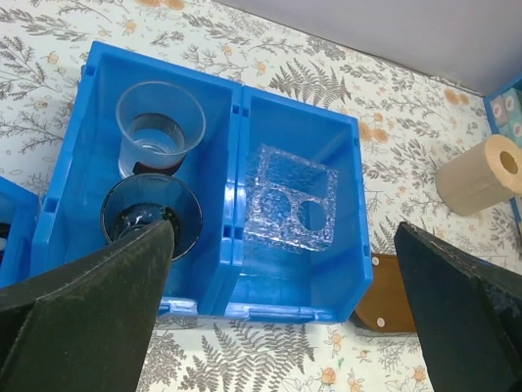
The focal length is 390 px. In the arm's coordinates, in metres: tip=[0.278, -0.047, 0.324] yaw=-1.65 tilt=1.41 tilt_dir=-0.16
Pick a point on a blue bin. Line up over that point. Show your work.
Blue bin: pixel (12, 205)
Spot straight below the gripper: (152, 332)
Offset right in the picture ≈ -0.142 m
Offset up in the picture ≈ 0.085 m
Picture right, in the arm's axes = (cos(yaw), sin(yaw)) = (cos(-1.65), sin(-1.65)) = (-0.079, -0.997)
Picture up, in the arm's axes = (-sin(yaw), cos(yaw)) = (0.997, -0.079)
Move = offset right · picture right + offset up · picture up = -0.142 · (-0.079, -0.997) + 0.085 · (0.997, -0.079) = (0.096, 0.135) m
Goal = tip + move = (0.278, -0.047) + (0.096, 0.135) = (0.374, 0.088) m
Distance to move = √(0.096² + 0.135²) = 0.166 m
Lined up already (within 0.02 m)? 0.166 ≥ 0.02, so no
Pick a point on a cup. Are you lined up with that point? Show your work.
Cup: pixel (146, 198)
Spot straight below the gripper: (152, 332)
Offset right in the picture ≈ -0.037 m
Offset up in the picture ≈ 0.106 m
Picture right, in the arm's axes = (cos(yaw), sin(yaw)) = (cos(-1.65), sin(-1.65)) = (-0.079, -0.997)
Picture up, in the arm's axes = (-sin(yaw), cos(yaw)) = (0.997, -0.079)
Move = offset right · picture right + offset up · picture up = -0.037 · (-0.079, -0.997) + 0.106 · (0.997, -0.079) = (0.109, 0.029) m
Goal = tip + move = (0.278, -0.047) + (0.109, 0.029) = (0.387, -0.018) m
Distance to move = √(0.109² + 0.029²) = 0.113 m
Lined up (within 0.02 m)? 0.113 ≥ 0.02, so no
